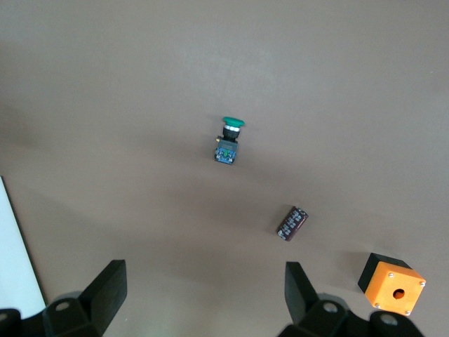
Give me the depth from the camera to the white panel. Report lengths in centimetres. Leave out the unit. 51.6
